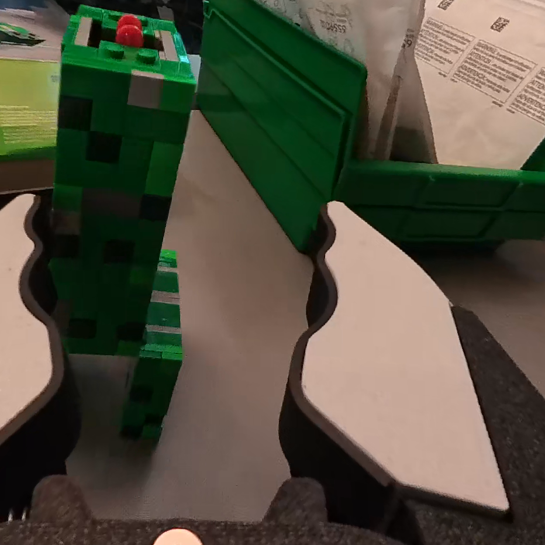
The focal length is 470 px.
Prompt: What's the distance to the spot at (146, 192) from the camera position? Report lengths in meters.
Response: That's 0.123m.

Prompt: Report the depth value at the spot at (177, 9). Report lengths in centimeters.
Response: 306.5cm, roughly.

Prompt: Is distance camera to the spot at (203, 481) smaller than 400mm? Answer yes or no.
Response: yes

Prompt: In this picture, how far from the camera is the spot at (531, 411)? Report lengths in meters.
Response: 0.081m or so.

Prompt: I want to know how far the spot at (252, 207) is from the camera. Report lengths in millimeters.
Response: 365mm from the camera.

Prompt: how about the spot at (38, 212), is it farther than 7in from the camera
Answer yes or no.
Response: no

